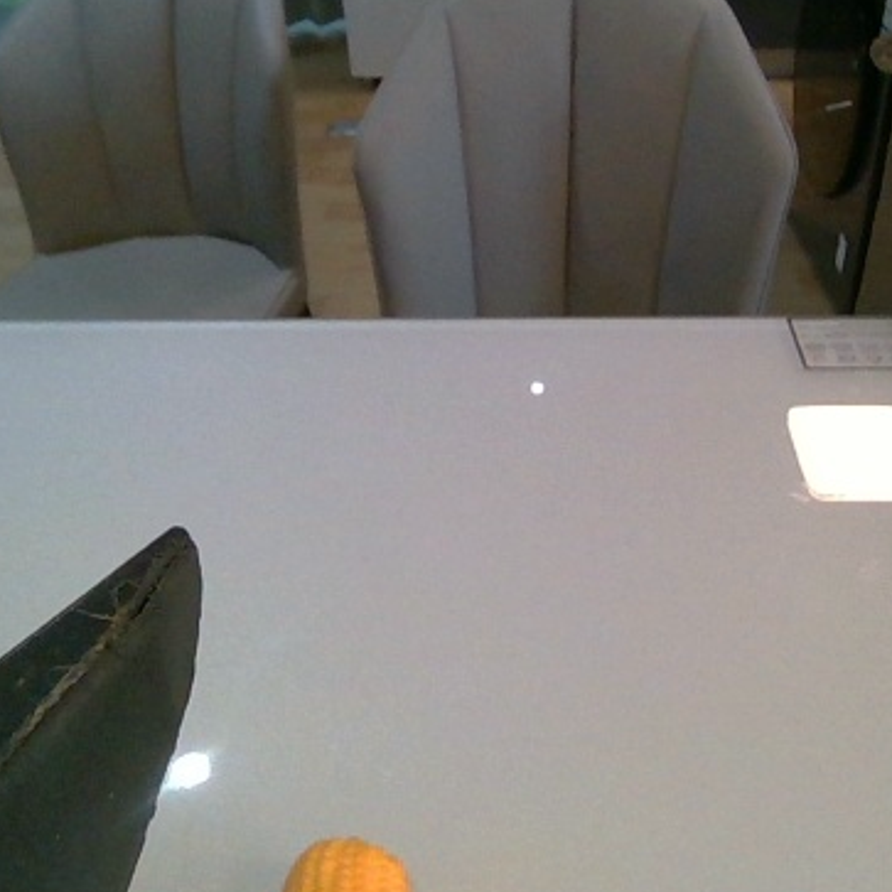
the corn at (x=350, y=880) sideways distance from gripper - Left by 2.7 in.
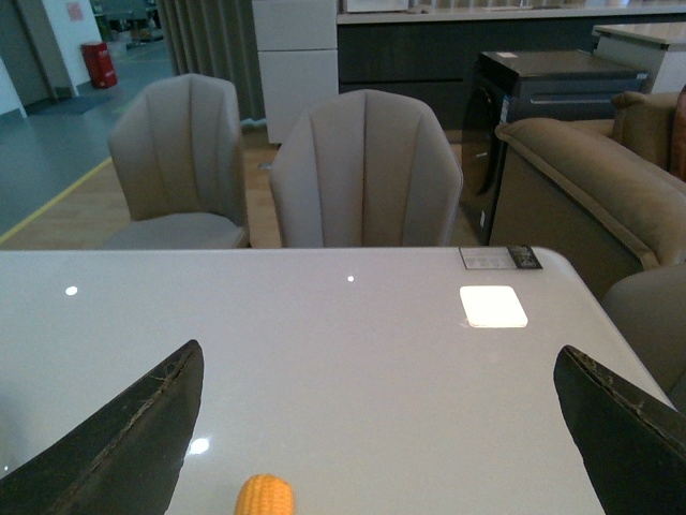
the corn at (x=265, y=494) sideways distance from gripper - Left by 2.8 in.
